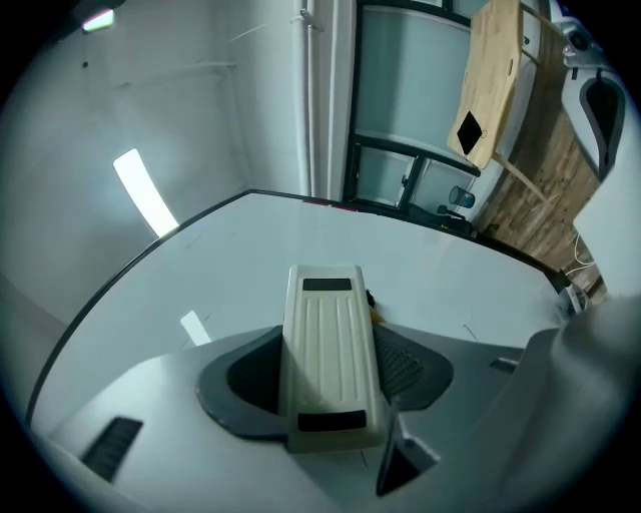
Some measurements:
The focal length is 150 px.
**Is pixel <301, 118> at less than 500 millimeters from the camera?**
No

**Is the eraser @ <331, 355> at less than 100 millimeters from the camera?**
Yes

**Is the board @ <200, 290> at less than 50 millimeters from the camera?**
No

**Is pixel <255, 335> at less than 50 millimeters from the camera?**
No

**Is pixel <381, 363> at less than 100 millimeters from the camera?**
Yes

